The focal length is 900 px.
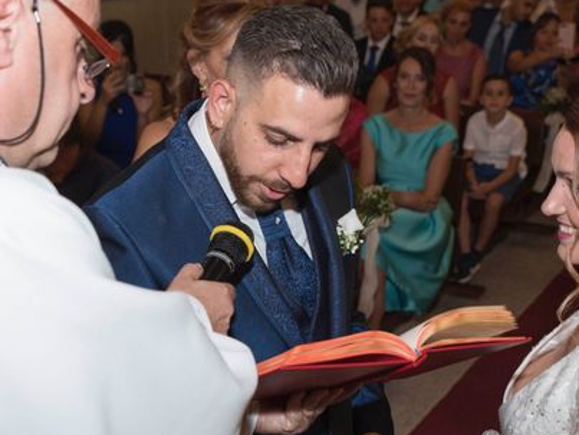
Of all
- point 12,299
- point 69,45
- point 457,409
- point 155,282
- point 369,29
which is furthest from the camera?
point 369,29

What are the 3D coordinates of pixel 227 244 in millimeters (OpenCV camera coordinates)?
(-117, 52, 1707)

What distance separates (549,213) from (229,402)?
45.8 inches

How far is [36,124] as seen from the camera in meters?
1.32

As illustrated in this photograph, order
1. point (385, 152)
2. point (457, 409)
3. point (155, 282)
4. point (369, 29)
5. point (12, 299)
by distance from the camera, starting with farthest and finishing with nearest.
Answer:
point (369, 29), point (385, 152), point (457, 409), point (155, 282), point (12, 299)

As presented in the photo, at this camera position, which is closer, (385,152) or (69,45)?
(69,45)

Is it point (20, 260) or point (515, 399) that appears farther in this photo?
point (515, 399)

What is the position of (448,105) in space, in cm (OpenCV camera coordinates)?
(121, -85, 690)

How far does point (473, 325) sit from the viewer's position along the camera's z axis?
1792 mm

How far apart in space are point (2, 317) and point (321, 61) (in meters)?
1.15

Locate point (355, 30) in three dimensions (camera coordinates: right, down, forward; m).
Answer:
(0.76, -2.14, 10.42)

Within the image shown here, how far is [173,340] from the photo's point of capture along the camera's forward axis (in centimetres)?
121

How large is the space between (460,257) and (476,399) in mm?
2090

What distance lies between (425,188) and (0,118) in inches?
196

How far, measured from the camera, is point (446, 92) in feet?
22.5

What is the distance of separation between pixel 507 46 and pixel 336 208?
287 inches

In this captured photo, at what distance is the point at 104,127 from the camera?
5.50m

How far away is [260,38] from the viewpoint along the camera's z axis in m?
2.11

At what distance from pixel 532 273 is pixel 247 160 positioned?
5.15 metres

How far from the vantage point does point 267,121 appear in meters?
2.06

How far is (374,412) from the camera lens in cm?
235

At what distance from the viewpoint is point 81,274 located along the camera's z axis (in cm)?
114
